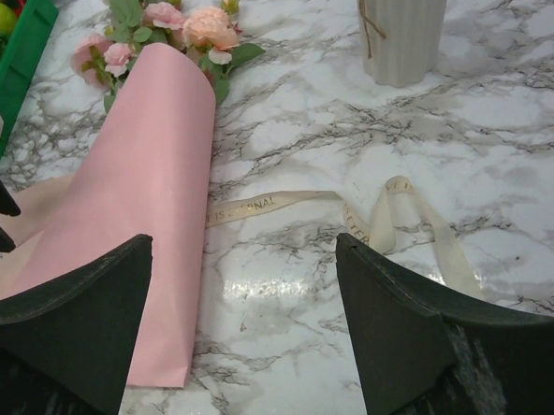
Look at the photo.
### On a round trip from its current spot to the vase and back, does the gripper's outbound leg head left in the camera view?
No.

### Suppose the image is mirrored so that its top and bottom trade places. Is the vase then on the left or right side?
Right.

